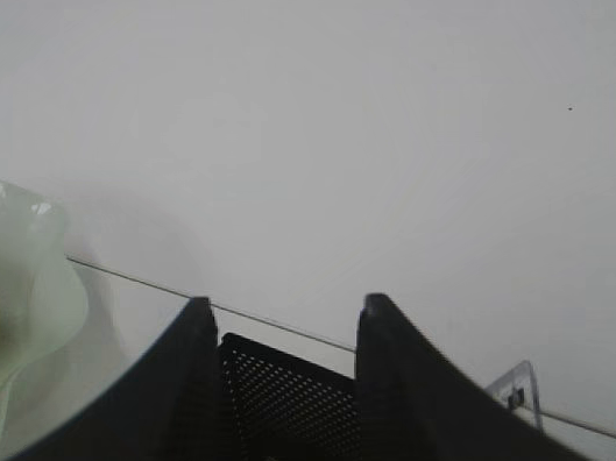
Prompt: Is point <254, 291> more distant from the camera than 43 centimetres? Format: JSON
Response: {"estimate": false}

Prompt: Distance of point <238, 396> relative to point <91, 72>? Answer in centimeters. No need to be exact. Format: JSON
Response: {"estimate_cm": 41}

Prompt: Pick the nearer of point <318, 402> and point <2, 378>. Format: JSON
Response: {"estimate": "point <318, 402>"}

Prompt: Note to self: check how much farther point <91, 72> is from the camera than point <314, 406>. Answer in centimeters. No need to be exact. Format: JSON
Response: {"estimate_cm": 33}

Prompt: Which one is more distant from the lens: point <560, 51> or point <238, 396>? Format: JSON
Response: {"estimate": "point <560, 51>"}

